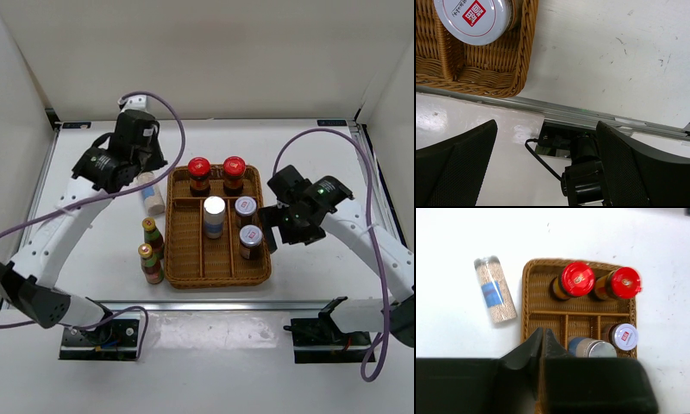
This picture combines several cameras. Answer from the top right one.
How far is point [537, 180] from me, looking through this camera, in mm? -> Around 492mm.
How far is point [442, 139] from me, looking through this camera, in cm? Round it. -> It's about 38cm away.
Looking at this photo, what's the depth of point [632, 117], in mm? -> 353mm or so.
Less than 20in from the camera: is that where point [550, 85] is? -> Yes
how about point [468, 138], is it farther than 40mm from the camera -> Yes
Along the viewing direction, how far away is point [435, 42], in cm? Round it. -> Estimated at 25cm.
